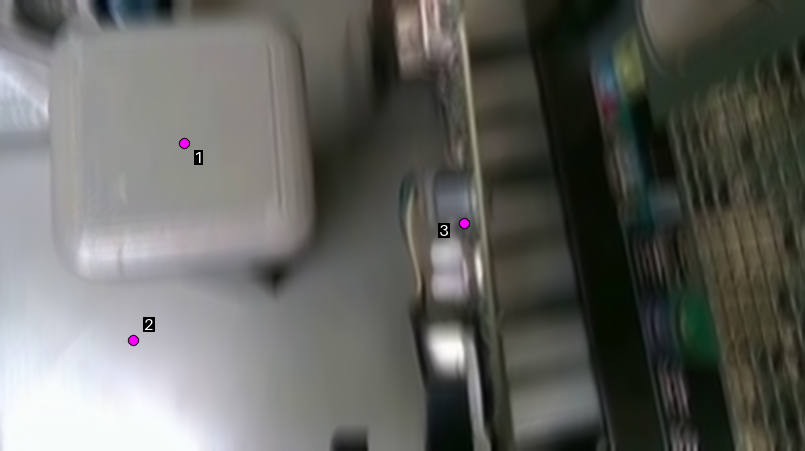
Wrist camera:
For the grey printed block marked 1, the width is three centimetres.
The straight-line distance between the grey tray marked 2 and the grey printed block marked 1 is fifteen centimetres.
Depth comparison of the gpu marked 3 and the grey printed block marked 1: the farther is the gpu.
